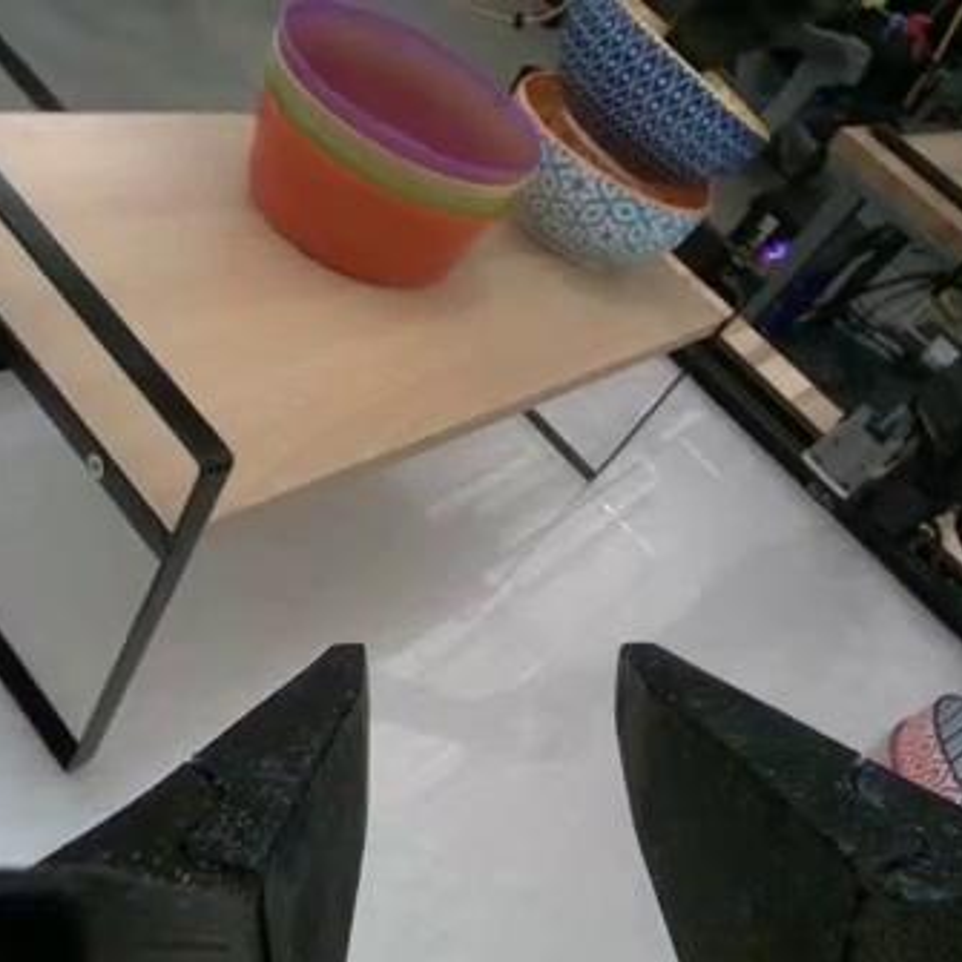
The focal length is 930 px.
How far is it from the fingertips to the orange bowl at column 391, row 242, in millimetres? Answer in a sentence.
Measured at the fingertips, my distance to the orange bowl at column 391, row 242 is 296 millimetres.
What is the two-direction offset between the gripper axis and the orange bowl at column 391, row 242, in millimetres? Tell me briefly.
Shift 19 millimetres left and 35 millimetres up.
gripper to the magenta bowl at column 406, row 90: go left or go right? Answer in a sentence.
The lateral correction needed for the magenta bowl at column 406, row 90 is to the left.
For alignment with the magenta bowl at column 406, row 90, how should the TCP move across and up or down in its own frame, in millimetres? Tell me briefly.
Move the gripper 14 millimetres left and 96 millimetres up.
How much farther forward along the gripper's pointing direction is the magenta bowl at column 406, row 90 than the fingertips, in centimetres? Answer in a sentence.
Depth-wise, along the approach, the magenta bowl at column 406, row 90 lies in front of the fingers by 35 centimetres.
